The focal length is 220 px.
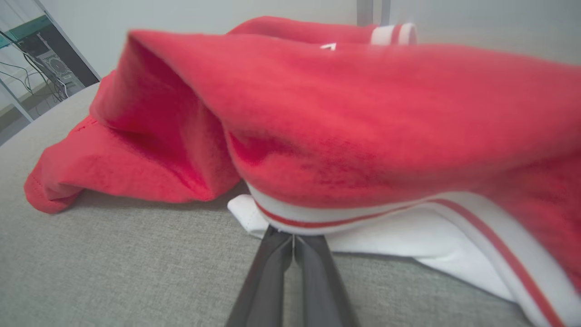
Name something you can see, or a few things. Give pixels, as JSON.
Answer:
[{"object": "jersey", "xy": [363, 114]}]

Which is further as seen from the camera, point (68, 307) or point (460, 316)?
point (68, 307)

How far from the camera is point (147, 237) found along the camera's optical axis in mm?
130

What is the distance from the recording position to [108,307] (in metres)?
0.11

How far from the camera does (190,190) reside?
0.389ft

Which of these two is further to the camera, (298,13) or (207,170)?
(298,13)

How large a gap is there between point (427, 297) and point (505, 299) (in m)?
0.03

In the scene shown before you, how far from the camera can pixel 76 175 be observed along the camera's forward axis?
11.8cm

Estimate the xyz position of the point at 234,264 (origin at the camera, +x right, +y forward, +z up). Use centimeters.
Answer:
(-2.6, 10.8, -4.9)

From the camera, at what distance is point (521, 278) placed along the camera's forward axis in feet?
0.23

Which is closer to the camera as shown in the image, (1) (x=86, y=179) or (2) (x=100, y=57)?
(1) (x=86, y=179)

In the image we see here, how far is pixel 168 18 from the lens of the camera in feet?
1.99

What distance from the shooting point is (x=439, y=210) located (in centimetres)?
8.4

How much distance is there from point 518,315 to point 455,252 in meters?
0.03

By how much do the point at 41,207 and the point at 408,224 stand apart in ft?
0.78

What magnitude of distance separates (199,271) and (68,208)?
5.38 inches

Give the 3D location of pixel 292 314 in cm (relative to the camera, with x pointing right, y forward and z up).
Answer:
(0.1, 8.7, -5.9)

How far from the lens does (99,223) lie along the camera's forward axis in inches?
5.79
